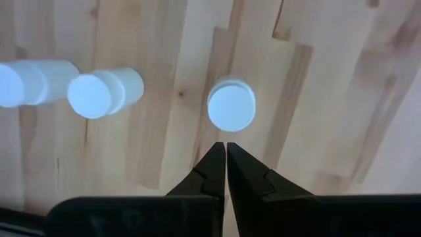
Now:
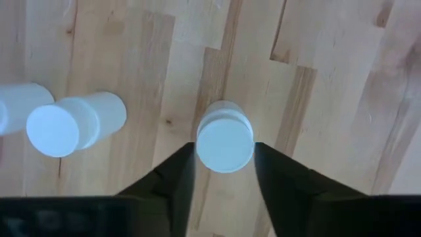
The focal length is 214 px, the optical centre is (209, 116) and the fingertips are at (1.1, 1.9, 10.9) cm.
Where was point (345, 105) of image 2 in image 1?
[338, 80]
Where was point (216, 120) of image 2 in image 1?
[223, 87]
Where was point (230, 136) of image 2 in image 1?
[237, 100]
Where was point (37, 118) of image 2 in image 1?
[77, 85]
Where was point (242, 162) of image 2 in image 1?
[246, 122]
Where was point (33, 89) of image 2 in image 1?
[64, 64]
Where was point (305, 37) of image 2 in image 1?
[304, 17]
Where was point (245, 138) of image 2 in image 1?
[249, 101]
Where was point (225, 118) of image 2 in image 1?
[232, 85]
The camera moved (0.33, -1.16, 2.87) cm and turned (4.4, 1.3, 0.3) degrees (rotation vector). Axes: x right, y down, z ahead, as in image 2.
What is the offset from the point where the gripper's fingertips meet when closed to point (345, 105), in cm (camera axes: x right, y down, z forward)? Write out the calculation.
In image 1: (338, 80)
Lens distortion: small
Without the rotation = (338, 80) rotated by (-4.4, -1.3, -0.3) degrees = (330, 96)
Disparity in x = 330 - 345 = -15 px
Pixels from centre = 330 - 209 = 121 px
Depth = (focal length * move right - pixels from centre * move ahead) / disparity = (214 * 0.33 - 121 * 2.87) / (-15) = (70.62 - 347.27) / (-15) = -276.65 / (-15) = 18.4 cm
Right of the camera = (x - centre x) * depth / focal length = (345 - 209) * 18.4 / 214 = 11.7 cm
Down from the camera = (y - centre y) * depth / focal length = (105 - 116) * 18.4 / 214 = -0.9 cm
From the fingertips = (right, down, depth) - fingertips = (11.7, -0.9, 18.4) - (1.1, 1.9, 10.9) = (10.6, -2.8, 7.5) cm
Would the fingertips close on that exact spot? no
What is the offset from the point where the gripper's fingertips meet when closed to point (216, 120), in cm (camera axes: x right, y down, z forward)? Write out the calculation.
In image 1: (223, 87)
Lens distortion: small
Without the rotation = (223, 87) rotated by (-4.4, -1.3, -0.3) degrees = (218, 104)
Disparity in y = 104 - 120 = -16 px
Pixels from centre = 104 - 116 = -12 px
Depth = (focal length * move down - pixels from centre * move ahead) / disparity = (214 * (-1.16) - (-12) * 2.87) / (-16) = (-248.24 - (-34.44)) / (-16) = -213.8 / (-16) = 13.4 cm
Right of the camera = (x - centre x) * depth / focal length = (216 - 209) * 13.4 / 214 = 0.4 cm
Down from the camera = (y - centre y) * depth / focal length = (120 - 116) * 13.4 / 214 = 0.3 cm
From the fingertips = (right, down, depth) - fingertips = (0.4, 0.3, 13.4) - (1.1, 1.9, 10.9) = (-0.7, -1.6, 2.5) cm
Would the fingertips close on that exact spot? no
